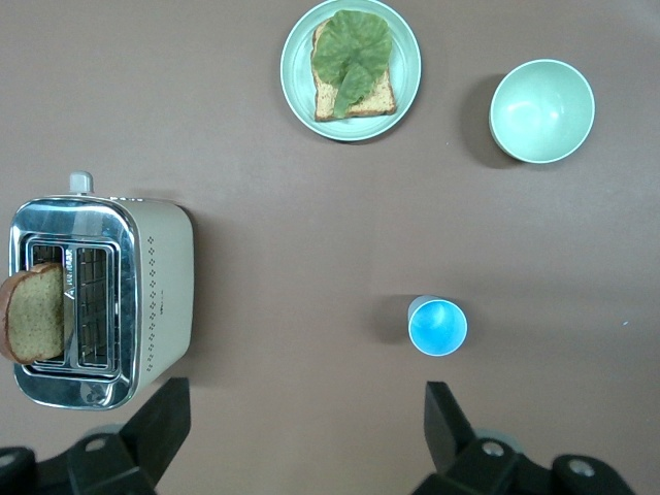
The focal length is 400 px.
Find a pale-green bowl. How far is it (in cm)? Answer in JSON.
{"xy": [541, 105], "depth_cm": 56.5}
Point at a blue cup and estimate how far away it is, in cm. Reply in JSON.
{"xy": [436, 322], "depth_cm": 59.1}
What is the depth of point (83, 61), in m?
0.606
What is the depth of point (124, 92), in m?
0.607
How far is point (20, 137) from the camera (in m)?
0.621
